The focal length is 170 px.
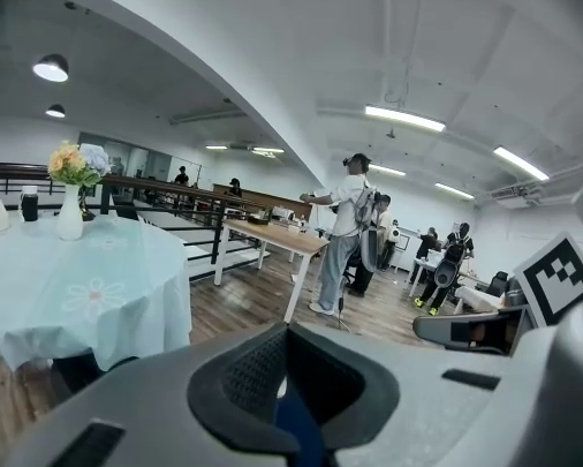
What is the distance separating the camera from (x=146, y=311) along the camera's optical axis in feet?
1.075

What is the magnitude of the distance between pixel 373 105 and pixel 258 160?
4.403 meters

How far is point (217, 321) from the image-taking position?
1.260 meters

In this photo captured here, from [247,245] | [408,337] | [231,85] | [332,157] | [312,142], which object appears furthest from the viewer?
[332,157]

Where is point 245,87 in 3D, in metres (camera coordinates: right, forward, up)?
(-0.510, 1.639, 1.695)

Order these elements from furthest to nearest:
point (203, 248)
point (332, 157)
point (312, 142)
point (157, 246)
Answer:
1. point (332, 157)
2. point (312, 142)
3. point (203, 248)
4. point (157, 246)

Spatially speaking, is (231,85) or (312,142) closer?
(231,85)

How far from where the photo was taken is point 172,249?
2.021 ft

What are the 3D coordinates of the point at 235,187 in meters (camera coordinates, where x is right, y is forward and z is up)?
(-1.470, 4.406, 1.228)

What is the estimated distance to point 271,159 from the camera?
5773 millimetres

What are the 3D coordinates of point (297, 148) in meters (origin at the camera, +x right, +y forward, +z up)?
(0.134, 3.348, 1.734)

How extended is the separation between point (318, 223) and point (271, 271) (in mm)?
3852

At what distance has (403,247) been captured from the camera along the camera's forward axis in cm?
488.5

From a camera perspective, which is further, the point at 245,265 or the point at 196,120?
the point at 196,120

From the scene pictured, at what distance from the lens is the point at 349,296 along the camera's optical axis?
2.463 meters

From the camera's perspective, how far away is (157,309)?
365 millimetres

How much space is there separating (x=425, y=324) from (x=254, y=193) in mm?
6178

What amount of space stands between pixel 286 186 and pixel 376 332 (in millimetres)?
5193

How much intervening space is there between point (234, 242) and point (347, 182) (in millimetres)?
2138

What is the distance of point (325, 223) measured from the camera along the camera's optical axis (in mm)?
6055

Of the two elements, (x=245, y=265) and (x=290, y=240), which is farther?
(x=245, y=265)

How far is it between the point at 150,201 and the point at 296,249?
6.146 meters

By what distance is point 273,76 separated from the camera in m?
1.978
